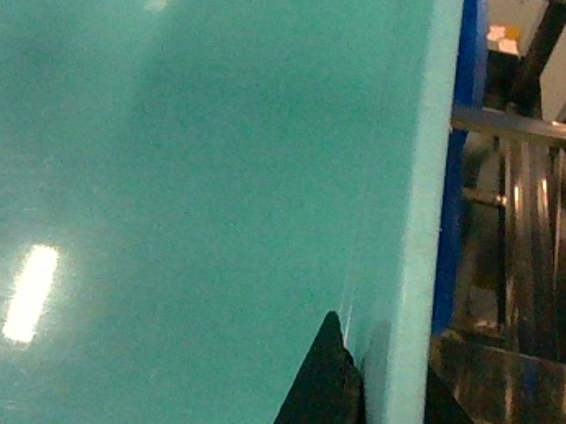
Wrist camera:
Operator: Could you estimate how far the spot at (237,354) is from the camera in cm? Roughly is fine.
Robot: 17 cm
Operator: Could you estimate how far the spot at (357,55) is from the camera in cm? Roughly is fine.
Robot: 19 cm
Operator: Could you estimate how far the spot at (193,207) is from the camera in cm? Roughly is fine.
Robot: 18 cm
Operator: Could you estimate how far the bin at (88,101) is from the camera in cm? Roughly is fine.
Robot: 19 cm
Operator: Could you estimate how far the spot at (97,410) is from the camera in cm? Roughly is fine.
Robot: 16 cm
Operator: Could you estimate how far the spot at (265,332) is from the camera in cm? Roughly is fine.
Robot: 17 cm
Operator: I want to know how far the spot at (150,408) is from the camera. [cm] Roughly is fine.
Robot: 16 cm
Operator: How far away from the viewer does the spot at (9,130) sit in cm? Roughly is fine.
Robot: 19 cm
